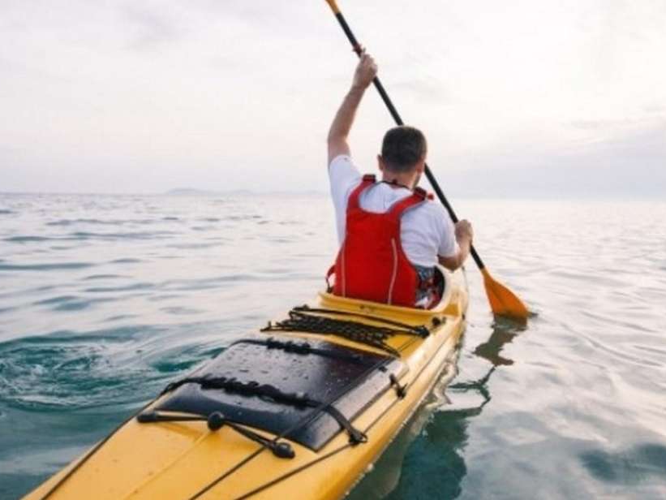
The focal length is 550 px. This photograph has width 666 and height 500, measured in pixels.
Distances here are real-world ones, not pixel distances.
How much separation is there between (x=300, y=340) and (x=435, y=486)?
1.32 meters

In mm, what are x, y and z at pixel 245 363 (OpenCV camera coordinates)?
(-561, 721, 3491)

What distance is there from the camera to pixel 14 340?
258 inches

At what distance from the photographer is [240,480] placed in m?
2.41

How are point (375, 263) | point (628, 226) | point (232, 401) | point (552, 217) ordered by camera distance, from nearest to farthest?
point (232, 401)
point (375, 263)
point (628, 226)
point (552, 217)

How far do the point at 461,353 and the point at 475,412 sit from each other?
6.29 feet

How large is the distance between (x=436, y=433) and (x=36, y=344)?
4.81 meters

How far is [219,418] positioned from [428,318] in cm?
251

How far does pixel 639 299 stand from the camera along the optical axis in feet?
35.7

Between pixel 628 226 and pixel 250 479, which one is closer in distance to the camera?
pixel 250 479

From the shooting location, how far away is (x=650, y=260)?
1729 cm

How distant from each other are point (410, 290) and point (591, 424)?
2.09 m

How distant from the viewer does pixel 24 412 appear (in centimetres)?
454

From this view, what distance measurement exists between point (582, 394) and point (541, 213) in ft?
210

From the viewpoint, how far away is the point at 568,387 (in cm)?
601

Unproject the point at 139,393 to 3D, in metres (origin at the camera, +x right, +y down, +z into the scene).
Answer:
(-1.84, 1.36, 5.14)

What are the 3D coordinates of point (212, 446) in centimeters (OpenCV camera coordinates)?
(-58, 94, 262)

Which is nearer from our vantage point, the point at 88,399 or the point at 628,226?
the point at 88,399

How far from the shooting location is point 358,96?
16.8 ft

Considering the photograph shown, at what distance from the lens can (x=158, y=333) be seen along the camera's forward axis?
734cm

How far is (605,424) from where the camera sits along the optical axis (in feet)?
16.7

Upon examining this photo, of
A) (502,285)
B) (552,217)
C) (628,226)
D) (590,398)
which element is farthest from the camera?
(552,217)

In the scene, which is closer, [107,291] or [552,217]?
[107,291]
